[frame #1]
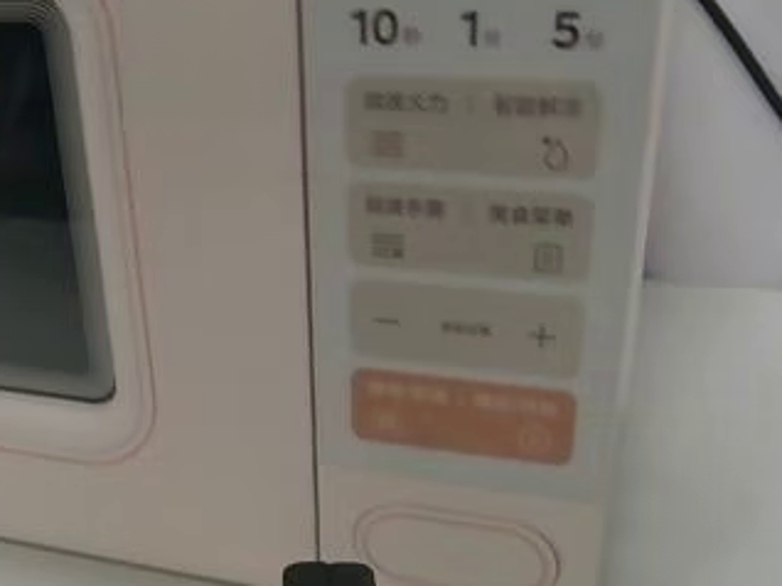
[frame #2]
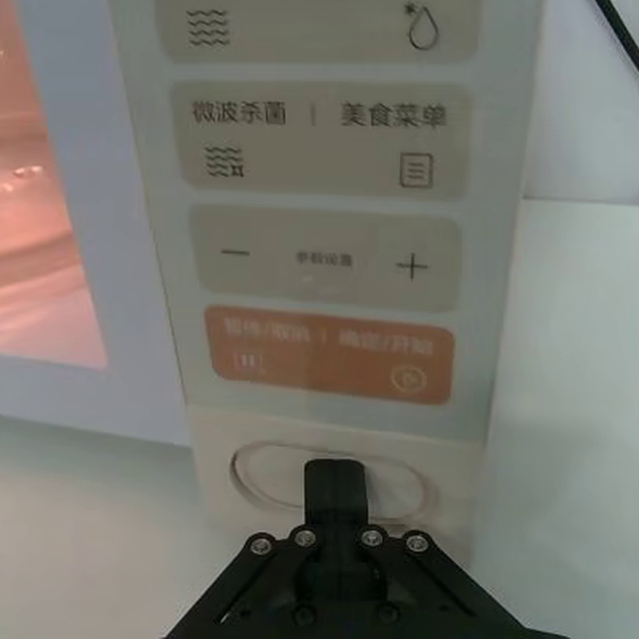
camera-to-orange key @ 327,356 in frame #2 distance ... 15.0 cm
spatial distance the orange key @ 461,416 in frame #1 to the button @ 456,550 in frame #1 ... 4.5 cm
